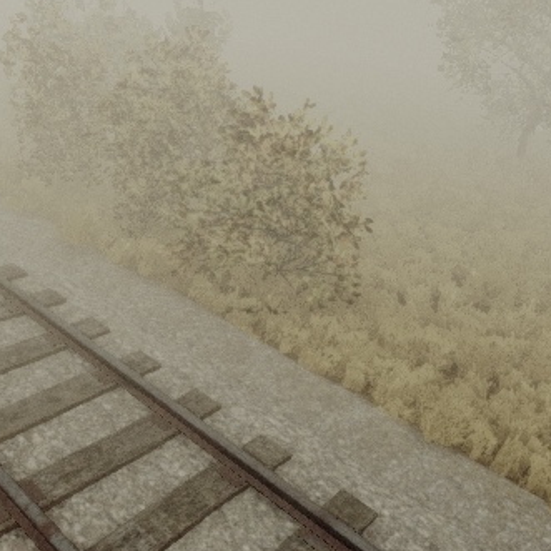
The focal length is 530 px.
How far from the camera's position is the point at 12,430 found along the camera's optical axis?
5348 millimetres

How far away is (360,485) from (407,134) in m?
20.6

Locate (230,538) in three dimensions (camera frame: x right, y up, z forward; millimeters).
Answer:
(-359, -2187, 4344)

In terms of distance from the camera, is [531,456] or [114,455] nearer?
[114,455]

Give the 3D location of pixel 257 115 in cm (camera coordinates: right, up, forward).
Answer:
(-21, 228, 801)

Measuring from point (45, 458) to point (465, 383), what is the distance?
5.34 meters

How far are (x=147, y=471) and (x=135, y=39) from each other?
615 inches

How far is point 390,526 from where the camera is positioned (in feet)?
14.6

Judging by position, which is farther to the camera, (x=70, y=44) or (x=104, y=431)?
(x=70, y=44)

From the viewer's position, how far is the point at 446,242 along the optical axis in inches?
476

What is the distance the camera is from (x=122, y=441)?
207 inches

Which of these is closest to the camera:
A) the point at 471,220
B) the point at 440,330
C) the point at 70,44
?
the point at 440,330

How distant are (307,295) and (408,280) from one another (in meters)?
2.15

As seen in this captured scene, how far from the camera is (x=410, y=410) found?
6340 mm

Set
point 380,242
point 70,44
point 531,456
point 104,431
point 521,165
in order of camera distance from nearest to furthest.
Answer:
1. point 104,431
2. point 531,456
3. point 380,242
4. point 70,44
5. point 521,165

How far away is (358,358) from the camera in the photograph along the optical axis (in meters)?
7.47

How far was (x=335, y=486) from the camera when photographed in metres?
4.86

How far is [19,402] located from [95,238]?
5.25m

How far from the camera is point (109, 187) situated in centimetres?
1335

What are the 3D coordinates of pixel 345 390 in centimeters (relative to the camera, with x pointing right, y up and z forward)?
(93, -150, 678)

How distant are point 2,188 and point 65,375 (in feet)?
24.8

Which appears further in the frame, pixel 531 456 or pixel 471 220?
pixel 471 220

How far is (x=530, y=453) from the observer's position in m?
6.06
